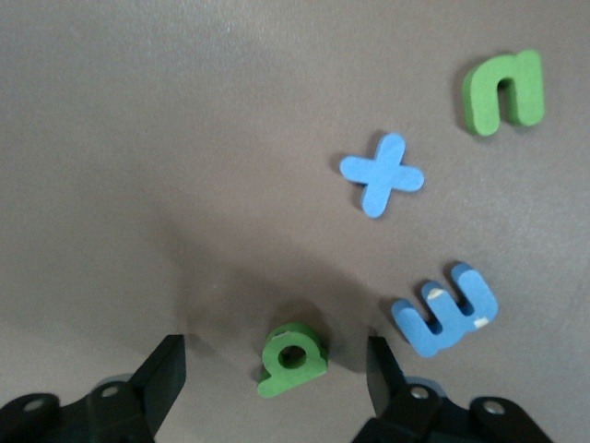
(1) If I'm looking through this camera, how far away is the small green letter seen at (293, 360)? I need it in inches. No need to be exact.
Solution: 6in.
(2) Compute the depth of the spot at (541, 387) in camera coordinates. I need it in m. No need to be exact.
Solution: 0.15m.
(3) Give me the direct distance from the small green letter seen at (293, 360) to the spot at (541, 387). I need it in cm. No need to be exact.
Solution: 11cm.
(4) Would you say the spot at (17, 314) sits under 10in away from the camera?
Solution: Yep.
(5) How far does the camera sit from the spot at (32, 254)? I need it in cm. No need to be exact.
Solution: 15cm.
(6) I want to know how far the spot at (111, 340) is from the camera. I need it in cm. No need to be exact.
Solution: 15cm.
